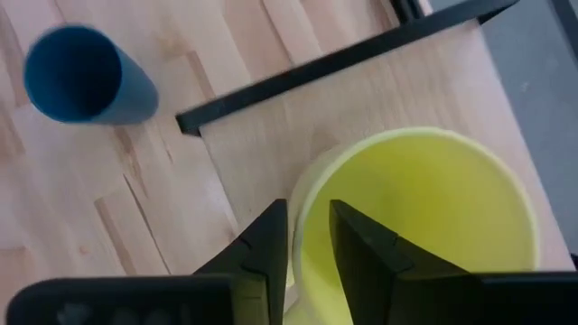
When a scanner sweeps this picture from top to bottom, does it reach the yellow mug earlier than the dark blue cup?
Answer:
no
With a gradient filter shading the upper part of the frame, which of the yellow mug or the dark blue cup receives heavier shading?
Answer:
the dark blue cup
Asked which side of the yellow mug the dark blue cup is on, which answer would be the truth, left or right?
Answer:
left
If you rotated the image a half turn, which side of the yellow mug would the dark blue cup be on, right or left?
Answer:
right
Which fits the blank to make this false, closer to or farther from: 'the dark blue cup is ___ the camera than the yellow mug'?
Answer:
closer to
